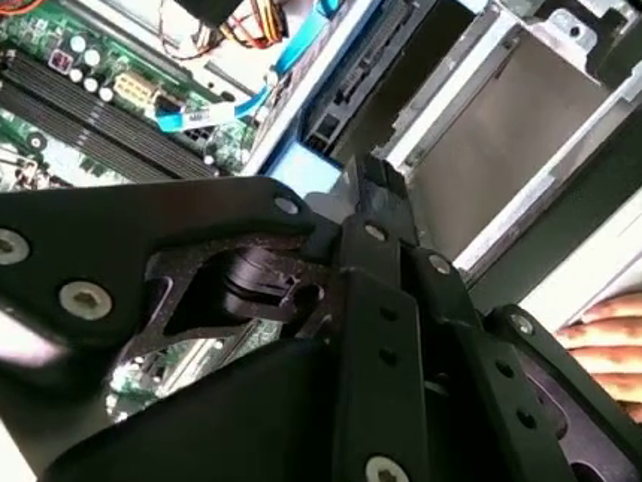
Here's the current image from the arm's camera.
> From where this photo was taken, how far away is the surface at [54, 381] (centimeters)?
approximately 7.0cm
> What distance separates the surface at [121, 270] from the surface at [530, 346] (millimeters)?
approximately 77mm
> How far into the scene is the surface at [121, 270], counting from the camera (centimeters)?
approximately 7.9cm
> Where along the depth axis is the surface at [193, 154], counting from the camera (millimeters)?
approximately 347mm
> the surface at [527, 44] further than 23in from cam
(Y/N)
N
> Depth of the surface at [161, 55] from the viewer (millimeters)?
approximately 329mm
